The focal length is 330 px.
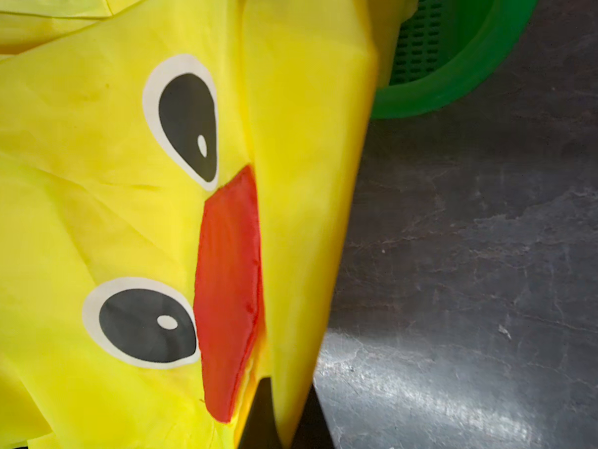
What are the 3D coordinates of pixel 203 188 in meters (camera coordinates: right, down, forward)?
(-0.042, -0.015, 0.144)

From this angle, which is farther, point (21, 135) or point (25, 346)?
point (25, 346)

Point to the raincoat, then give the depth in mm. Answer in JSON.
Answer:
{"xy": [45, 204], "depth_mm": 155}

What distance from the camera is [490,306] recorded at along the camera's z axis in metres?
0.254

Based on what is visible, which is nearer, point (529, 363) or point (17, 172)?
point (17, 172)

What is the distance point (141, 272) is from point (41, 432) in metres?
0.126

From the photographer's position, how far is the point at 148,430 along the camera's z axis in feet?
0.642

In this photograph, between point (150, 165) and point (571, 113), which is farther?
point (571, 113)

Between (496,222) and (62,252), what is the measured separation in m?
0.278

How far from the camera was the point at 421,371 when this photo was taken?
0.273 m

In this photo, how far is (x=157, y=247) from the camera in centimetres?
16.5

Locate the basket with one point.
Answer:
(482, 20)

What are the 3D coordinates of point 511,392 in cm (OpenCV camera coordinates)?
(14.9, 11.0, 24.9)

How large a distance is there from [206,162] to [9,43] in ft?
0.396

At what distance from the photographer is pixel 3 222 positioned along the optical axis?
15.8cm

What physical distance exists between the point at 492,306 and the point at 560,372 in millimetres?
53

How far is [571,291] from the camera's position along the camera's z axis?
235mm

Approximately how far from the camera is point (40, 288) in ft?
0.558

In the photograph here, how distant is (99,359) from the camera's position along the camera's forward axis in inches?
7.28
